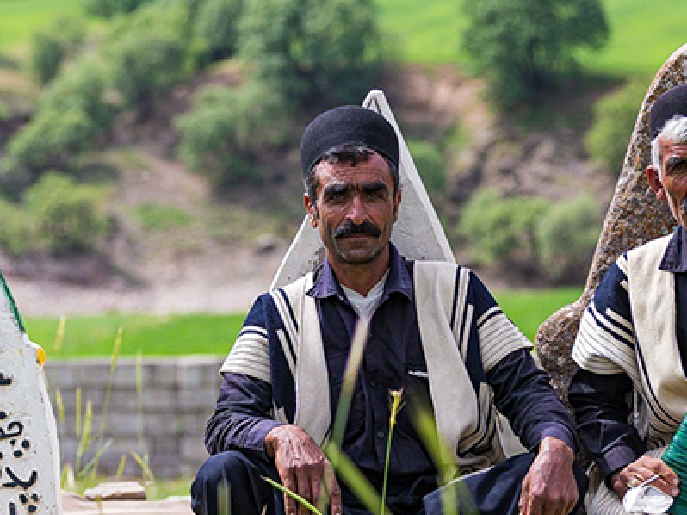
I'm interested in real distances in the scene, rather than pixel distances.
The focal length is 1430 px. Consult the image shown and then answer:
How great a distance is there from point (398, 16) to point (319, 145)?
2776 cm

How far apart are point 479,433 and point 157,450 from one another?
7173 mm

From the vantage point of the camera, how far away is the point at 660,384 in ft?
11.0

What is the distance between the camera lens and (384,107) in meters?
3.89

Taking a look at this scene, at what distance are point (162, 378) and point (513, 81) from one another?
17.0m

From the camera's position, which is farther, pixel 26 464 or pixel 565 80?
pixel 565 80

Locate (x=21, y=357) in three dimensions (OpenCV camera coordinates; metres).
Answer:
(-0.82, 0.25, 3.65)

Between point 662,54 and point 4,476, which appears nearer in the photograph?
point 4,476

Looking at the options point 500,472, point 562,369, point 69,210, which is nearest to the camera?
point 500,472

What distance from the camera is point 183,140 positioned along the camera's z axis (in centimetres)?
2683

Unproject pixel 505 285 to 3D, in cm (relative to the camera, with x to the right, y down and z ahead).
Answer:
(269, 46, 2363)

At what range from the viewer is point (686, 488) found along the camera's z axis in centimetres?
320

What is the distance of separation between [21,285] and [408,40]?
9718 mm

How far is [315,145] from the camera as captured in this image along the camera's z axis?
3.52m

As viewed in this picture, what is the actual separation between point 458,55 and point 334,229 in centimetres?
2485

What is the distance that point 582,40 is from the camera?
2613 centimetres

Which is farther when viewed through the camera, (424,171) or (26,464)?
(424,171)

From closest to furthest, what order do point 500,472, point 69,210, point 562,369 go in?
1. point 500,472
2. point 562,369
3. point 69,210

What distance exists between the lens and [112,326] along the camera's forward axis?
19252 millimetres

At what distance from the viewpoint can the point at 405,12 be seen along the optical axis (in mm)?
31109

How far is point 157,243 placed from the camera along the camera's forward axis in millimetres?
25020

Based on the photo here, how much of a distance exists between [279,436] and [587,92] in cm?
2387

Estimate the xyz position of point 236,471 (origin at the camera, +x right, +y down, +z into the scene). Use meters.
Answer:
(-0.24, 0.48, 3.18)
